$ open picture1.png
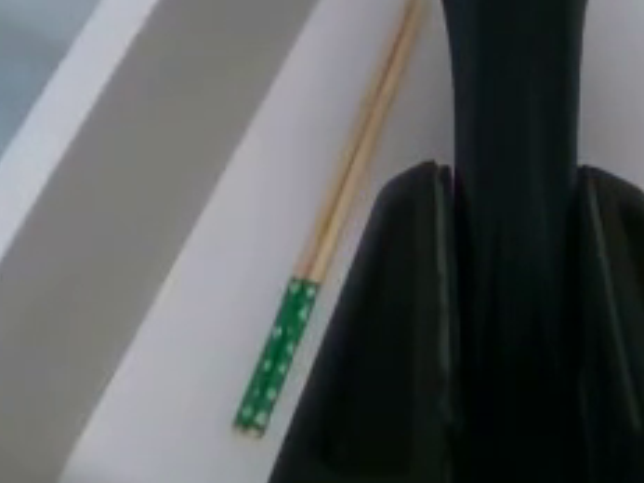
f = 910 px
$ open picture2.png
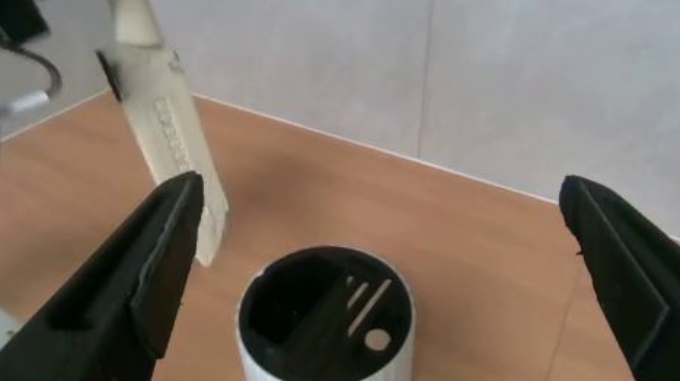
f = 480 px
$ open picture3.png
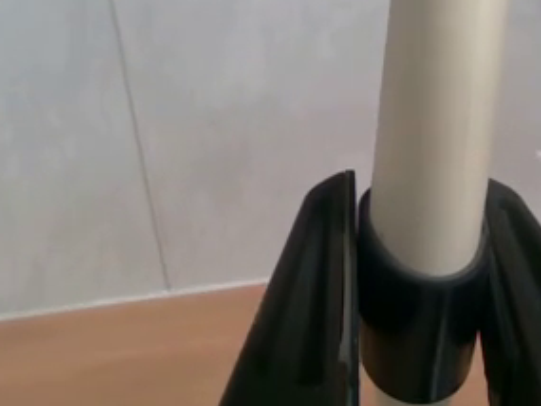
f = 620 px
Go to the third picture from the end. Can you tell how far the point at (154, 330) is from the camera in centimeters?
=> Around 44.3 centimetres.
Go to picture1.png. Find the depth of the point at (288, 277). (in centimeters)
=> It's about 45.1 centimetres away.
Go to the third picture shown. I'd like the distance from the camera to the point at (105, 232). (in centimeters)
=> The camera is 68.9 centimetres from the point at (105, 232).
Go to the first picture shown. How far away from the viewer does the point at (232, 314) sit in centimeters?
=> Close to 44.6 centimetres.
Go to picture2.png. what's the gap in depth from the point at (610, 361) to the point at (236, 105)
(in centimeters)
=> That's about 49.1 centimetres.
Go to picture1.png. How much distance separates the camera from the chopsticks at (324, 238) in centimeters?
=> 45.6 centimetres or so.
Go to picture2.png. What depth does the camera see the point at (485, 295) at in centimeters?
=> Looks like 67.6 centimetres.
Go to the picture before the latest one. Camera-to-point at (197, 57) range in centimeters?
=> Somewhere near 105.6 centimetres.
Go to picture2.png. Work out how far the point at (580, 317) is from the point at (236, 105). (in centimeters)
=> I get 80.1 centimetres.
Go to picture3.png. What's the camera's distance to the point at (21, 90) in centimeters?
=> It's about 60.6 centimetres away.
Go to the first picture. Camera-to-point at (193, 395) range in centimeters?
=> It's 43.6 centimetres away.
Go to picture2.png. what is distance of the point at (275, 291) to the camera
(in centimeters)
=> Roughly 44.0 centimetres.
